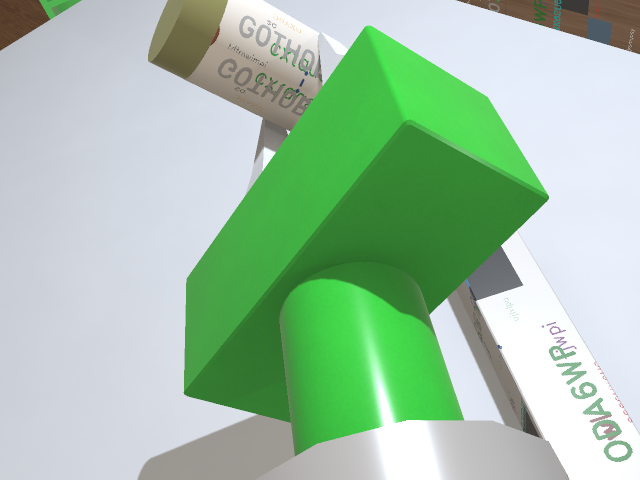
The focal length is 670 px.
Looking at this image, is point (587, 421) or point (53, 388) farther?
point (53, 388)

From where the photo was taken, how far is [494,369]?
405 millimetres

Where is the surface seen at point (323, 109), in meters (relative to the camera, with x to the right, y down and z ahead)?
(0.001, -0.039, 0.199)

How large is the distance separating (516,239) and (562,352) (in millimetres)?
83

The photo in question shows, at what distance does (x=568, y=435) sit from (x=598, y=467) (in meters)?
0.02

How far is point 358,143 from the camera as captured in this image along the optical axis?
0.17m

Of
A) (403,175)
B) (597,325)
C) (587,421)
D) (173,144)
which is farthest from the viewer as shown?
(173,144)

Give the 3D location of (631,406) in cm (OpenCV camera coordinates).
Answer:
(17.4, 9.3, 37.5)

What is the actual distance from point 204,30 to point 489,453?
192mm

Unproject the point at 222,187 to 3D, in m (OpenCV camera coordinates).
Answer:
(-0.083, -0.044, 0.569)

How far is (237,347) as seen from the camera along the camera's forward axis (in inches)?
7.95

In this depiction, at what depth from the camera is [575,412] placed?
33.9cm

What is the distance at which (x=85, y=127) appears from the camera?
672 millimetres

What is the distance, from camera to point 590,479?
1.041 ft

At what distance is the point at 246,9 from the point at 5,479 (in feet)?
1.13

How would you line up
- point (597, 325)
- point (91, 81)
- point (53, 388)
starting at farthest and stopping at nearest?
point (91, 81) → point (53, 388) → point (597, 325)

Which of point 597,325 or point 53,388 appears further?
point 53,388

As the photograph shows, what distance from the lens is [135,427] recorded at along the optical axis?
0.44 m

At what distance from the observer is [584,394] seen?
0.34m

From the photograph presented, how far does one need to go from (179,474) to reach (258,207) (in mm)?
255

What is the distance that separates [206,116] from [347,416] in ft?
1.74

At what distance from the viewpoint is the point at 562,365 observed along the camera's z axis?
1.171 ft

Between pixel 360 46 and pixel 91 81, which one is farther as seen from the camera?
pixel 91 81
